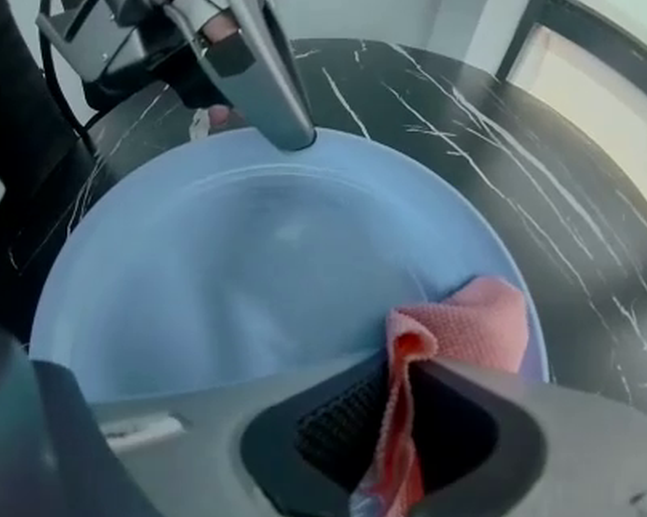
Can you measure the spot at pixel [492, 221] to the spot at pixel [330, 197]? I need it in inches. Return JSON.
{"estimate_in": 4.7}
depth of the spot at pixel [492, 221]
I need it in inches. Return JSON.
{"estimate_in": 5.8}
Quick one: depth of the spot at pixel [305, 210]? I need it in inches. Return JSON.
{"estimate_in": 5.7}
For the spot at pixel [567, 266] and the spot at pixel [502, 152], which is farther from the camera? Return JSON.
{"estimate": "spot at pixel [502, 152]"}
Does the camera see the spot at pixel [596, 151] at a greater distance than the spot at pixel [277, 264]? Return JSON.
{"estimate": true}
The spot at pixel [330, 197] closer than 12 inches to the lens? Return JSON.
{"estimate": true}
